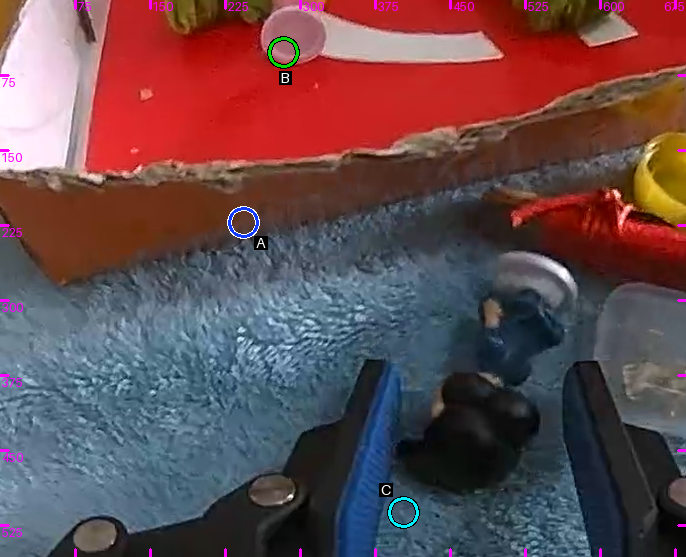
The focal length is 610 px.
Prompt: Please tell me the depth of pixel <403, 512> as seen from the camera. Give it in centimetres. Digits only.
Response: 12.0

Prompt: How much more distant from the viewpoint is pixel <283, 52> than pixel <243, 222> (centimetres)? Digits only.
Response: 4.0

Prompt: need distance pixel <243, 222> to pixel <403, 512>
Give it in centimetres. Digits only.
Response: 7.5

